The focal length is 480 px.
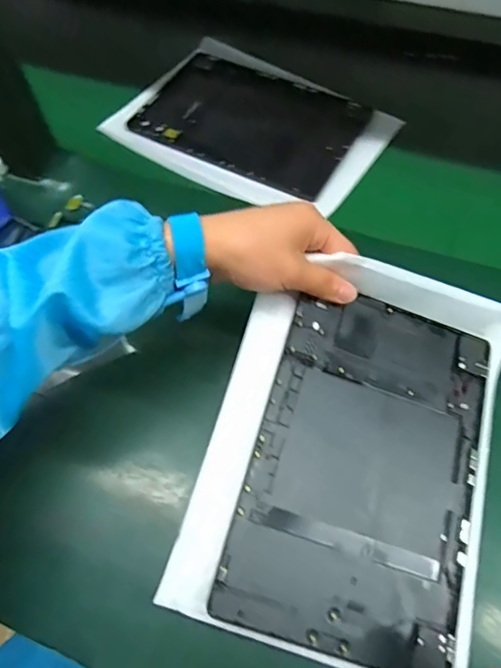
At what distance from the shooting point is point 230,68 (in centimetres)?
57.9

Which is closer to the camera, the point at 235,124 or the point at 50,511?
the point at 50,511

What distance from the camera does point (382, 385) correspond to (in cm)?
34.7

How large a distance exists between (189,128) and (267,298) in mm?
280

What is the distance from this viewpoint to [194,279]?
1.020 feet

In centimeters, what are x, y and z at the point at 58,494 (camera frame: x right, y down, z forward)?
(-14.6, 12.2, 36.3)

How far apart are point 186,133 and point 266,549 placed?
428 millimetres

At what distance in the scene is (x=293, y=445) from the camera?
0.324 m

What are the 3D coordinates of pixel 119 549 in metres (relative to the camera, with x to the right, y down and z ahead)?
(-0.094, 0.155, 0.344)

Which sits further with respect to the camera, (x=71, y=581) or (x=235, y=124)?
(x=235, y=124)

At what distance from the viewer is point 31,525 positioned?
0.351 m

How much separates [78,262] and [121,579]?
22.3 cm

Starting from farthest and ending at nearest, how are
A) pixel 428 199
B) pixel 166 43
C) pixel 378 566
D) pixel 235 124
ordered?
pixel 166 43 → pixel 235 124 → pixel 428 199 → pixel 378 566

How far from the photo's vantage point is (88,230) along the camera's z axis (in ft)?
0.913

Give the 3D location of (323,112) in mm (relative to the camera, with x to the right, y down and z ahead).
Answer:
(82, -249, 538)

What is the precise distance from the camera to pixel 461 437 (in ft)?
1.135

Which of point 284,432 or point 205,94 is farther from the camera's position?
point 205,94

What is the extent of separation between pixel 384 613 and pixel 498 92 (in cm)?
68.8

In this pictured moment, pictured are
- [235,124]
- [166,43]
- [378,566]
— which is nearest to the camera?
[378,566]

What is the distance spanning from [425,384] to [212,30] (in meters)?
0.638

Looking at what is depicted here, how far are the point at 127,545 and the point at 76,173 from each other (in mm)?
361

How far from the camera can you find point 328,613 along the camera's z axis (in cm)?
29.5

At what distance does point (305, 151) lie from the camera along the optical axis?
514 millimetres
